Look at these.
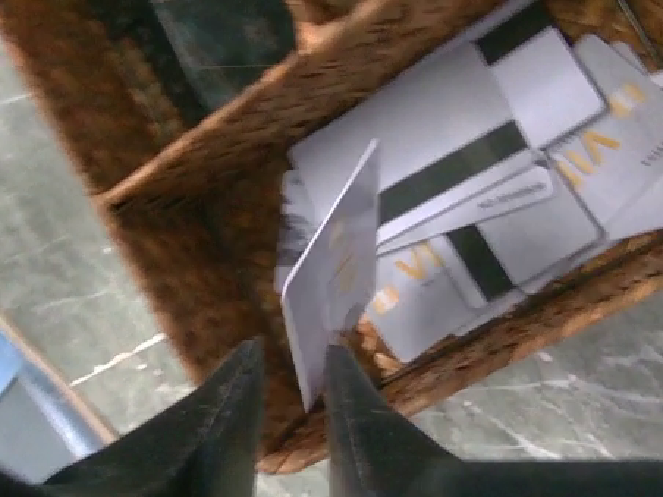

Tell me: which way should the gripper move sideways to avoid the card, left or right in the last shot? left
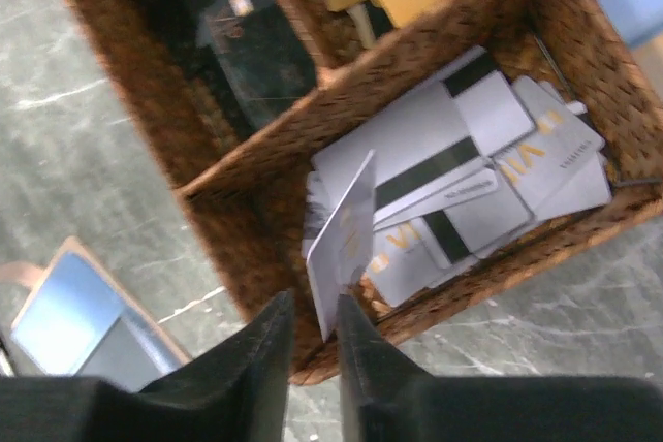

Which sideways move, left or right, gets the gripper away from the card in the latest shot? left
